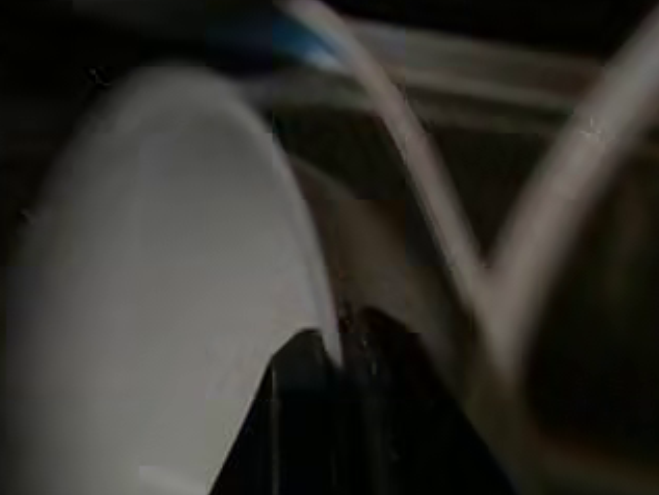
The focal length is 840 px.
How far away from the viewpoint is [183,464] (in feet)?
0.576

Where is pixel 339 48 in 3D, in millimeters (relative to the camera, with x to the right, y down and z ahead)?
(3, -67, 283)

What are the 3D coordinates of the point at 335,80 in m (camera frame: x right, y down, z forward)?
(0.002, -0.057, 0.286)

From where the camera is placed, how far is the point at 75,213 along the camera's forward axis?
0.201m

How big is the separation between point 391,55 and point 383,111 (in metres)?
0.019

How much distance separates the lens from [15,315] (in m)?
0.224

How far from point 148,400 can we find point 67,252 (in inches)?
1.72

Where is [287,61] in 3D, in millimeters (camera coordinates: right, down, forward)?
(-15, -64, 286)

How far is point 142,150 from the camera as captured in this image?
18.1 cm

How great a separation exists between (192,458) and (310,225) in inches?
2.95

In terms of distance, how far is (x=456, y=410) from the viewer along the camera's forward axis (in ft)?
0.277

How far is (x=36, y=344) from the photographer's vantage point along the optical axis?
0.206m

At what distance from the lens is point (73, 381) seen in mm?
194

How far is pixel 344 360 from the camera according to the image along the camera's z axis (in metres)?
0.093

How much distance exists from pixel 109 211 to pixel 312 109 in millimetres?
115

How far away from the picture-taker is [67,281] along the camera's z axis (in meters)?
0.199

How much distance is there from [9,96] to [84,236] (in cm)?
7.0
